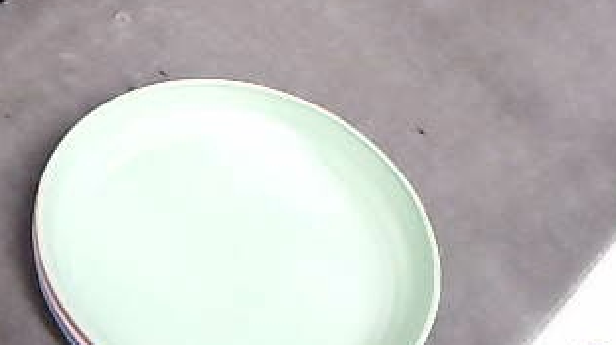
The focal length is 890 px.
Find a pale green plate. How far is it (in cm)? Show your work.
Position in the image: (235, 245)
Endpoints: (42, 183), (436, 314)
Apparent size = √((436 - 42)² + (314 - 183)²) = 415 px
Physical size ≈ 20.7 cm
Depth = focal length · physical size / apparent size = 890 · 20.7 / 415 = 44.4 cm
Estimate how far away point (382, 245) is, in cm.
48.9
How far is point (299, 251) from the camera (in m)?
0.481
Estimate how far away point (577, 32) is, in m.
0.663
